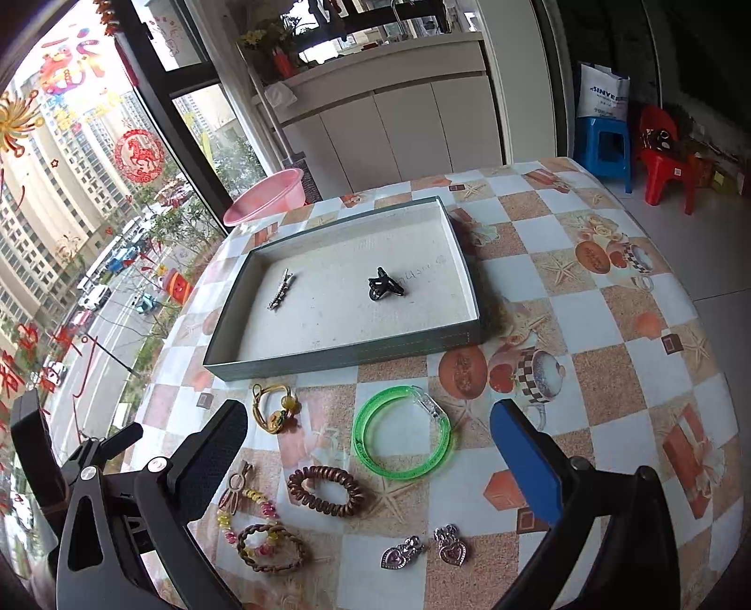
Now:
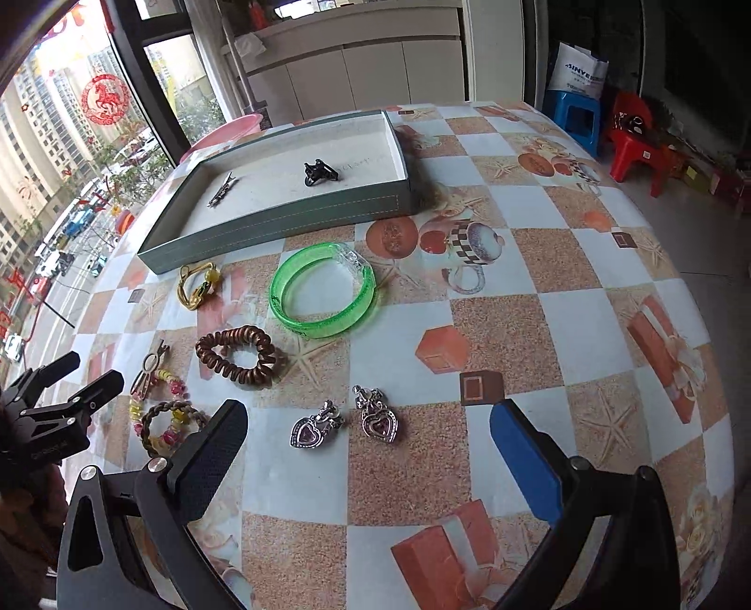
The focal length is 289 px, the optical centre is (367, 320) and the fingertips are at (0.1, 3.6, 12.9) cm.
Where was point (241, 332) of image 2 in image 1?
[330, 473]
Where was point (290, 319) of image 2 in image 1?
[375, 464]
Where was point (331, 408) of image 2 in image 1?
[414, 541]
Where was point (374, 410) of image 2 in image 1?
[448, 543]
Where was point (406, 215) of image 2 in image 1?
[475, 345]
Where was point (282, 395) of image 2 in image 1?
[370, 526]
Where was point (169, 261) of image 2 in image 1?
[237, 374]
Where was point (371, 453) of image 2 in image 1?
[444, 570]
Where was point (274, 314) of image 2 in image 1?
[358, 456]
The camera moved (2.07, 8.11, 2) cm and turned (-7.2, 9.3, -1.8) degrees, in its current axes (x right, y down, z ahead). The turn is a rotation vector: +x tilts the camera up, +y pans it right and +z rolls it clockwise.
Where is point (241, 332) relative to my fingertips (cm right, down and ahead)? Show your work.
Same point in image 1: (330, 473)
Lens distortion: too large to triangulate
Estimated depth: about 17.7 cm
Right of the camera: about -8.3 cm
Down from the camera: about 0.8 cm
Offset = (right, down, depth) - fingertips = (-8.3, 0.8, 17.7) - (0.1, 3.6, 12.9) = (-8.4, -2.8, 4.8) cm
Between the fingers? no
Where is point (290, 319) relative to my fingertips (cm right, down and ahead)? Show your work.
Same point in image 1: (375, 464)
Lens distortion: too large to triangulate
Estimated depth: about 17.8 cm
Right of the camera: about -4.9 cm
Down from the camera: about 0.0 cm
Offset = (right, down, depth) - fingertips = (-4.9, 0.0, 17.8) - (0.1, 3.6, 12.9) = (-5.0, -3.6, 4.9) cm
Between the fingers? no
